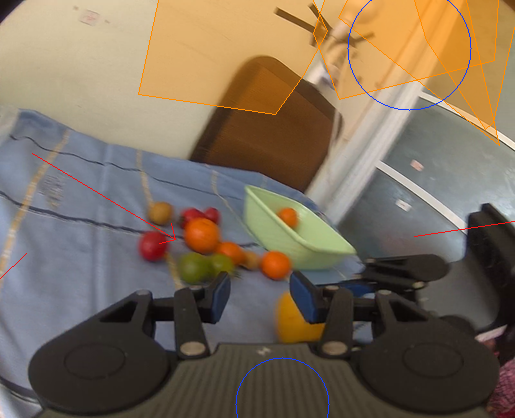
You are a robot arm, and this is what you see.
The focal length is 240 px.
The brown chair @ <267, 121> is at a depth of 51 centimeters.
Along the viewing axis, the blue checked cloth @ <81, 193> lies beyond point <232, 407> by 17 centimeters.
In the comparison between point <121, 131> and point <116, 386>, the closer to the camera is point <116, 386>.
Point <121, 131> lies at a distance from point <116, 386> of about 46 centimeters.
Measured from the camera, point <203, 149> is 48 centimeters away.
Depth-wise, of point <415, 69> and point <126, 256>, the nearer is point <126, 256>.
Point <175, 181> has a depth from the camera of 40 centimeters.
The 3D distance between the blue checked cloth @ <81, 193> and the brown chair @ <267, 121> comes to 41 centimeters.
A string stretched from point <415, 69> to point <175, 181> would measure 81 centimeters.
